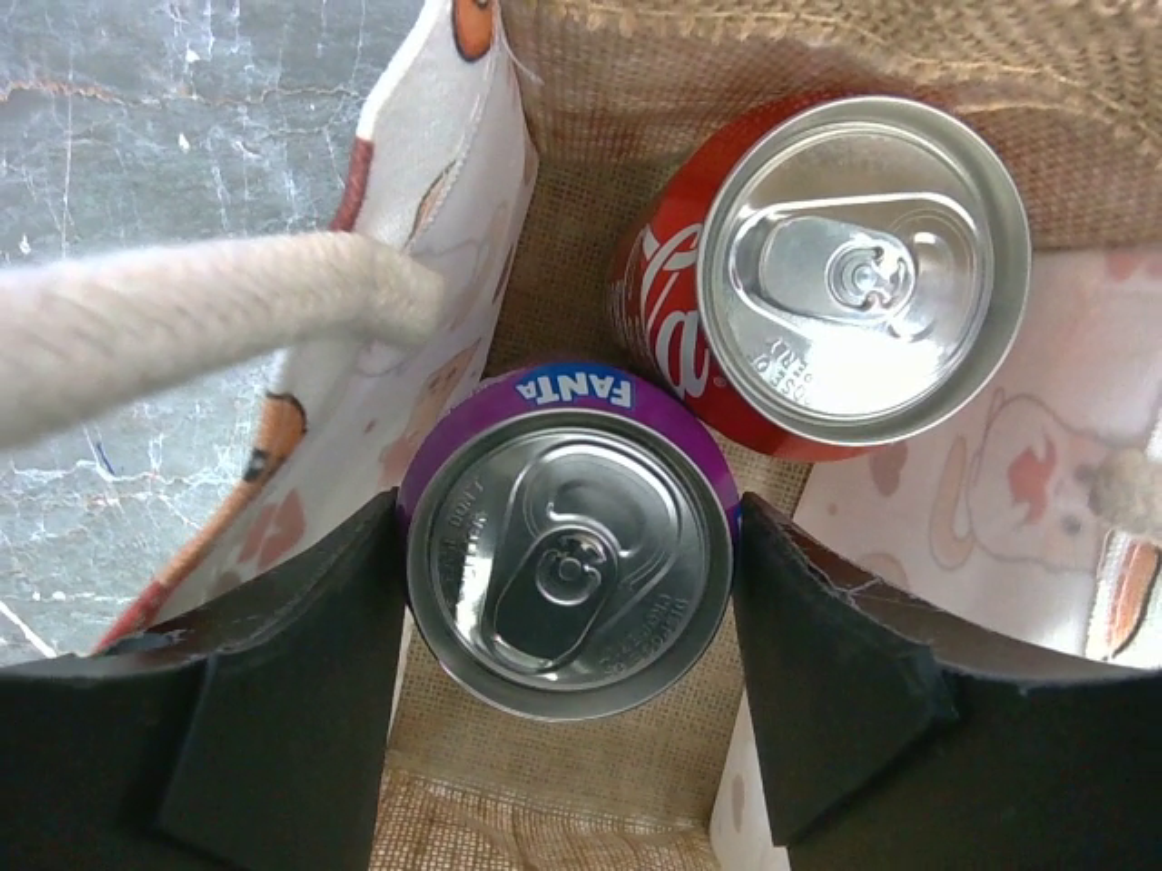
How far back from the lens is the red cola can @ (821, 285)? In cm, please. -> ~11 cm
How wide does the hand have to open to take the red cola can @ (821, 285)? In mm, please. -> ~62 mm
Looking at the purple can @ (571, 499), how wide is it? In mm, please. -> ~55 mm
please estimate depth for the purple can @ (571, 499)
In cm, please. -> ~12 cm
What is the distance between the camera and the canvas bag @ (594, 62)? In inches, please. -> ~5 in
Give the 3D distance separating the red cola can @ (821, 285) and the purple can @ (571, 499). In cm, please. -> ~5 cm
